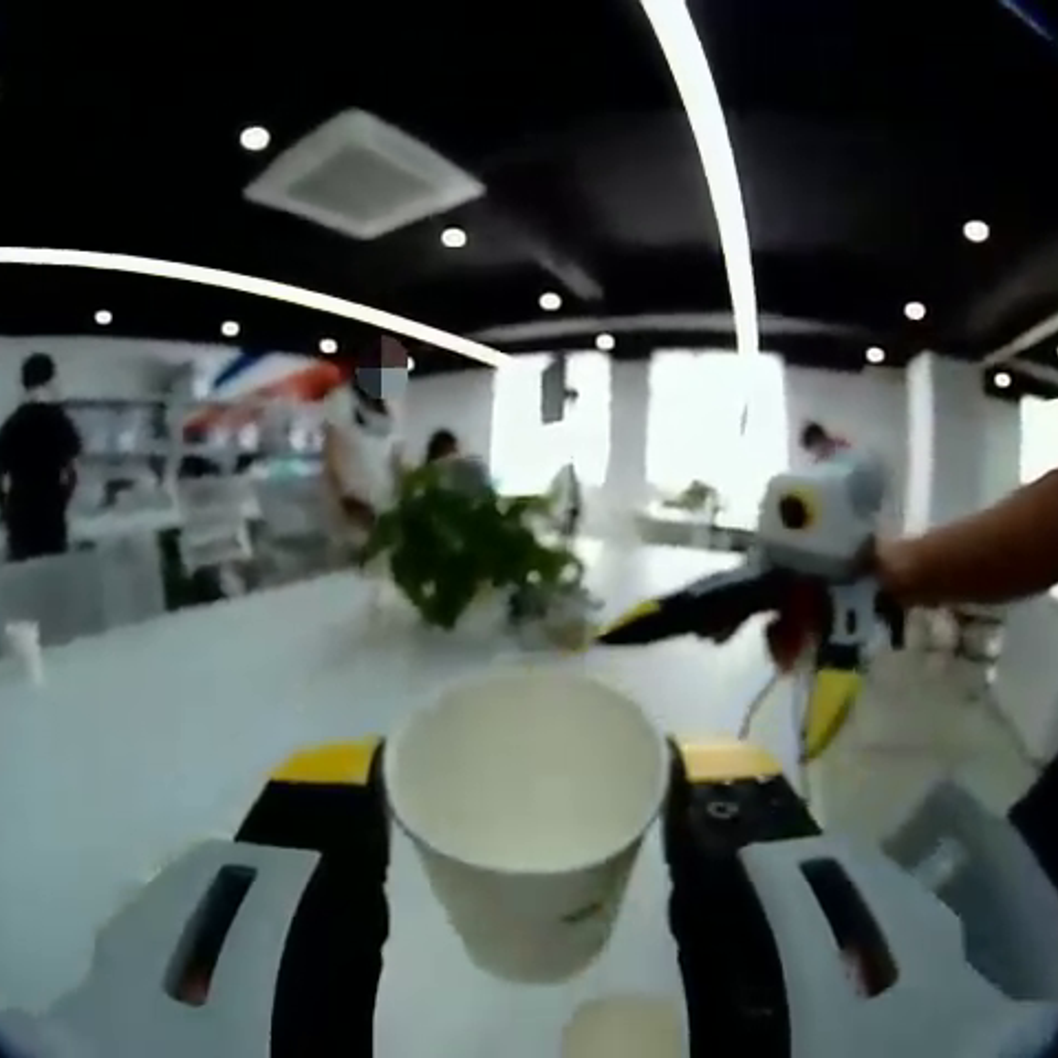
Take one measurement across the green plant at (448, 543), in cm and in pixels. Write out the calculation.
True span ~ 28.5 cm
Opposite edges: (389, 564), (545, 510)
Apparent span = sqrt((545 - 389)**2 + (564 - 510)**2) = 165 px
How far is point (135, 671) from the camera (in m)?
0.587
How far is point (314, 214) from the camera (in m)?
1.938
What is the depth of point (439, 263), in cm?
359.0
